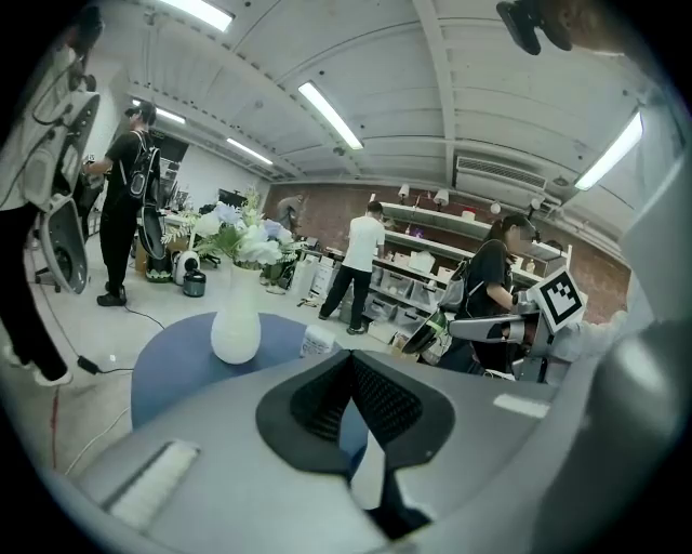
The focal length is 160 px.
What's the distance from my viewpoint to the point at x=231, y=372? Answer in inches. 9.7 in
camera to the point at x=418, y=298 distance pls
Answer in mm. 2059 mm
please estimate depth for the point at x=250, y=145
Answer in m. 2.879 m
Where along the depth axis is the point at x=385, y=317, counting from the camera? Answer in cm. 218.7 cm
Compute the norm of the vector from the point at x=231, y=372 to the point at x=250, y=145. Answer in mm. 4634 mm
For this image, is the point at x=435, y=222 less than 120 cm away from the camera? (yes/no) No
